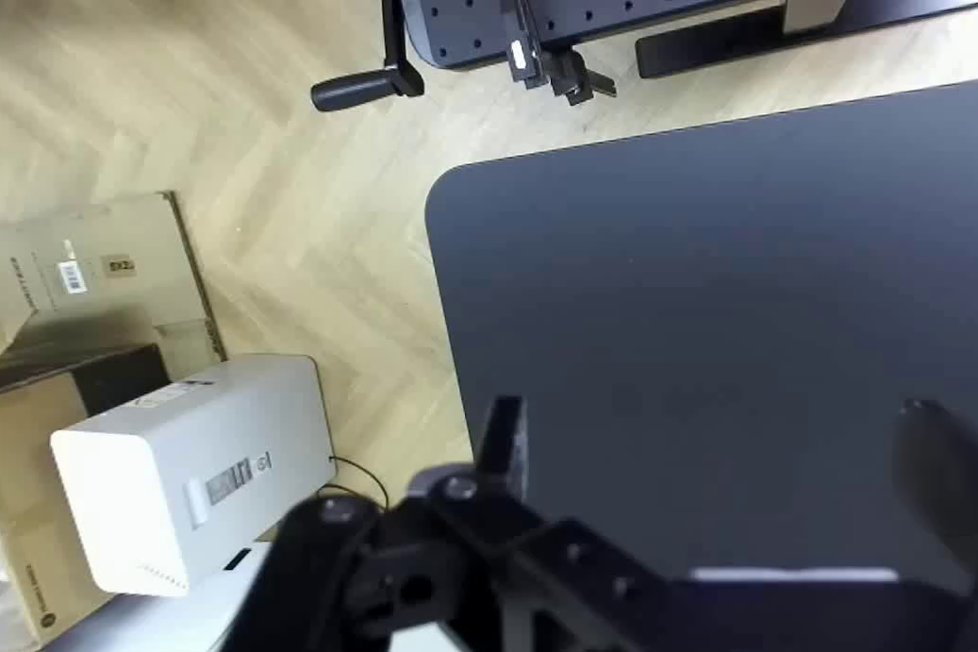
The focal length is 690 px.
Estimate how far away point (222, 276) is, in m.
1.682
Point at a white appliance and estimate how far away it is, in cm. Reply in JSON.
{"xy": [190, 465], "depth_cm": 131.8}
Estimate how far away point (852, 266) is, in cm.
62.3
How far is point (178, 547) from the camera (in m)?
1.291
